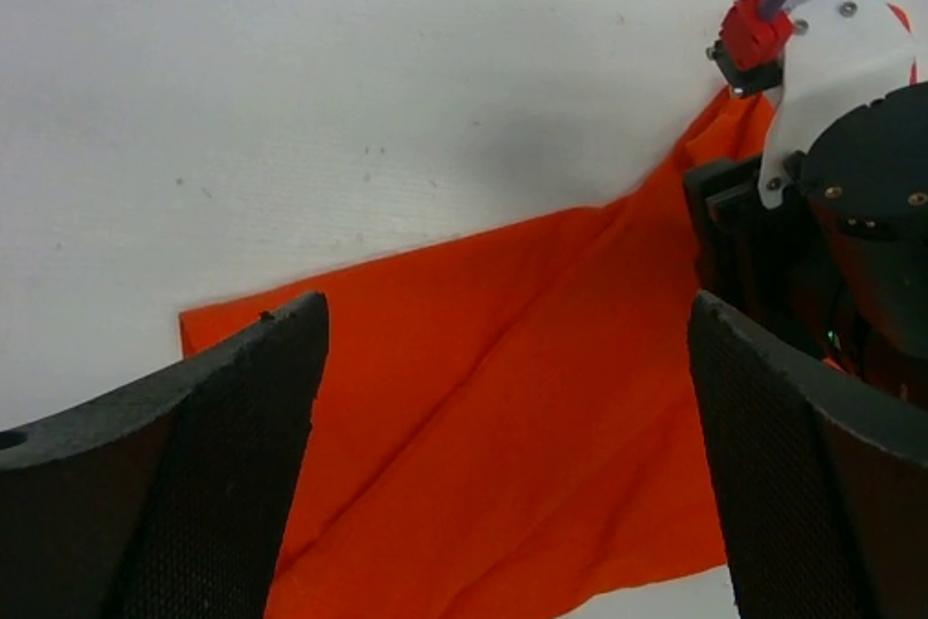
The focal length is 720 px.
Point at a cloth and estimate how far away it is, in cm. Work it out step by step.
Location: (504, 469)
Opposite edges: (468, 239), (583, 599)
Span in pixels = √((583 − 468)² + (599 − 239)²) = 378 px
Physical span ≈ 19.8 cm
Distance from the camera = focal length × physical span ÷ span in pixels = 720 × 19.8 ÷ 378 = 37.7 cm
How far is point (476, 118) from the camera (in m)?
0.386
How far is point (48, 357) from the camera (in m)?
0.301
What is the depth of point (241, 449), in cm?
10.8
